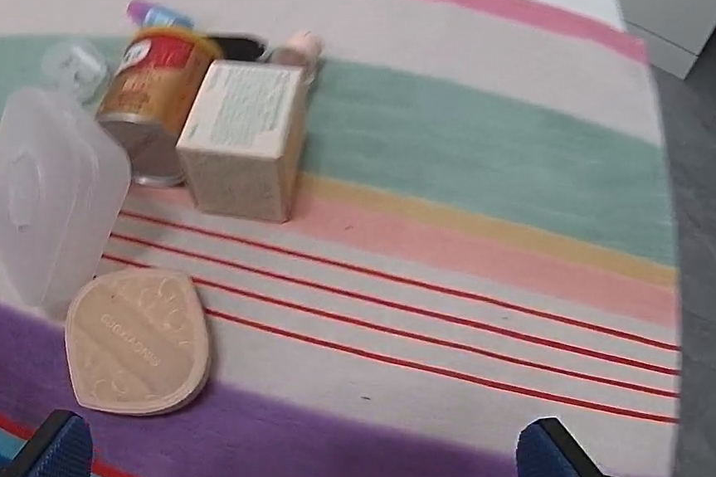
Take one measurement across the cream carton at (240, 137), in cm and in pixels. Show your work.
Actual size ≈ 7.2 cm
Edges: (229, 217), (252, 62)
Apparent size = √((252 − 229)² + (217 − 62)²) = 157 px
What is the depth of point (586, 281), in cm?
21.6
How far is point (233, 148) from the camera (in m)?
0.195
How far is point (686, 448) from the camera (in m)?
0.574
